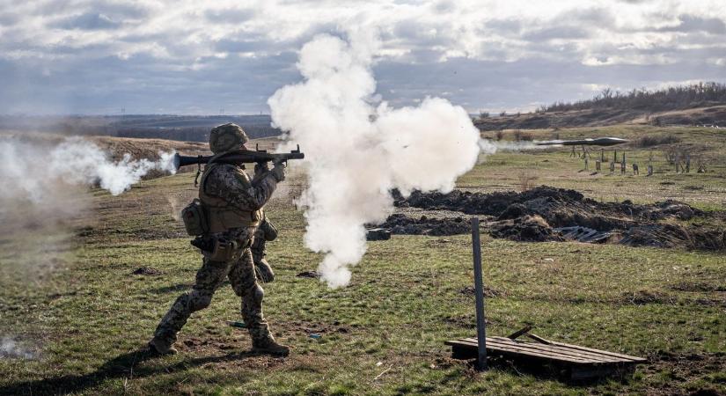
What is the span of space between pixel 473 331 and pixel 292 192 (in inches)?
1159

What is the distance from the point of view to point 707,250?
2189 centimetres

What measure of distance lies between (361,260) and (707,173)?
127 feet

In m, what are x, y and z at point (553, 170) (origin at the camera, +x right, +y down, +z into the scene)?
(15.82, -2.30, 58.28)

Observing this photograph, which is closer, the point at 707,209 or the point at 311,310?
the point at 311,310

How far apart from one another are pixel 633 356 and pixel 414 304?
5.31 metres

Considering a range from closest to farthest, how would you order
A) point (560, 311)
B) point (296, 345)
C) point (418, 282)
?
point (296, 345), point (560, 311), point (418, 282)

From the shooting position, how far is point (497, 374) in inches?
379

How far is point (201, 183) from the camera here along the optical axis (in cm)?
1068

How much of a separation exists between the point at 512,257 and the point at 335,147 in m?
6.76

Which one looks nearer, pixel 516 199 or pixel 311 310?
pixel 311 310

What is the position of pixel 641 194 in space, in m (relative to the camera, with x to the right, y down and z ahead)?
(15.94, -0.23, 40.34)

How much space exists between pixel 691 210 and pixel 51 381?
1043 inches

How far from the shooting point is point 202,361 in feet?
33.7

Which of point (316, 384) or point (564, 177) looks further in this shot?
point (564, 177)

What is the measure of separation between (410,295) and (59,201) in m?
17.9

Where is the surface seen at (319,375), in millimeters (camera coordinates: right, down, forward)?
(-614, 2473, 9812)

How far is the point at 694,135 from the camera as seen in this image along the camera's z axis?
78688mm

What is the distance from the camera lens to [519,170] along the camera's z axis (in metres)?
58.1

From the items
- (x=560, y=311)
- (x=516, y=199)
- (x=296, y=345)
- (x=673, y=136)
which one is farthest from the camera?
(x=673, y=136)

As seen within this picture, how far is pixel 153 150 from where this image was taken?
2093 inches

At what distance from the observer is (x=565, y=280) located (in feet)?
57.1

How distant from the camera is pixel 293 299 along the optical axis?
15.0 metres
